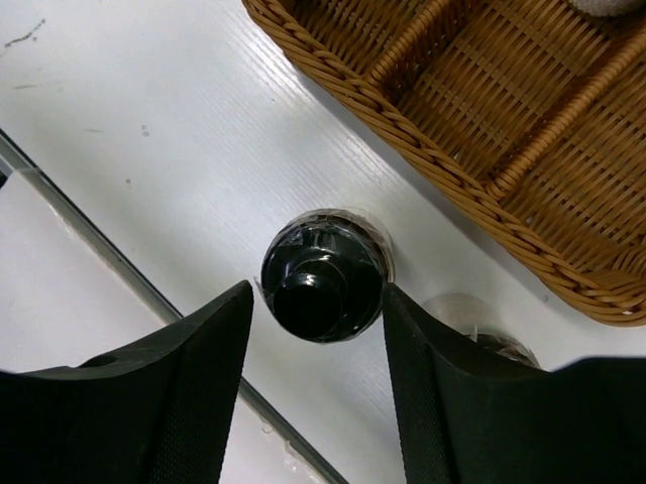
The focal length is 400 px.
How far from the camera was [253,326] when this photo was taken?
294mm

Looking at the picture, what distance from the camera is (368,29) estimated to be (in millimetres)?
254

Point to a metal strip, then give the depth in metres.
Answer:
(92, 237), 0.307 metres

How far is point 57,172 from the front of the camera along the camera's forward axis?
0.309 m

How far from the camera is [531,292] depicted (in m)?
0.259

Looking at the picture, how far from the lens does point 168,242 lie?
29.9 centimetres

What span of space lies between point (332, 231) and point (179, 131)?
18.2 cm

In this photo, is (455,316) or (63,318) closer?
(455,316)

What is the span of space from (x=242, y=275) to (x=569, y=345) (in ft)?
0.750

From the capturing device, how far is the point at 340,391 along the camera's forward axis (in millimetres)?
287

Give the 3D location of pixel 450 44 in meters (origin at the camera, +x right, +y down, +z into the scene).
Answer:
(0.075, -0.122, 0.247)

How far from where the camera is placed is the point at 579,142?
0.781 ft

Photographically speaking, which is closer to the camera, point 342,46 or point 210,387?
point 210,387

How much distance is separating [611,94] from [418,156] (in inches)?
5.24

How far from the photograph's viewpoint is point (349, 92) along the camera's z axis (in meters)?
0.207

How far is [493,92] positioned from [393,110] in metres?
0.084

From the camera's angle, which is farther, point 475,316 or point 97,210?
point 97,210

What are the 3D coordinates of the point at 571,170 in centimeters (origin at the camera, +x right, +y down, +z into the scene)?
(14.7, -4.2, 24.0)
